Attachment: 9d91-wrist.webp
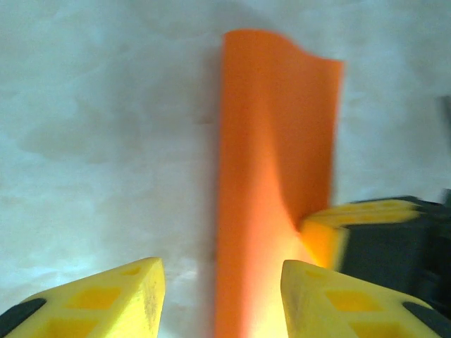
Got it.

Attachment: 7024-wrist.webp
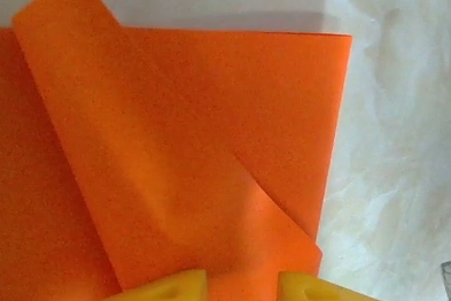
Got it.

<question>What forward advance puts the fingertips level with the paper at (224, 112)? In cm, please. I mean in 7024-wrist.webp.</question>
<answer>1.0</answer>
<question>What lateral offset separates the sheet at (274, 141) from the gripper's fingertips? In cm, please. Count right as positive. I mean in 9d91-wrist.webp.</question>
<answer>3.0</answer>
